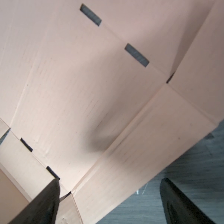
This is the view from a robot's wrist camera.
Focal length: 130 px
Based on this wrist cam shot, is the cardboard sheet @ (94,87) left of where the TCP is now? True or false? True.
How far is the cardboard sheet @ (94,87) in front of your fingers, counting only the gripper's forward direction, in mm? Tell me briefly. Approx. 41mm.
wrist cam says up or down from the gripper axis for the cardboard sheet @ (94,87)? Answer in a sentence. Move the hand up.
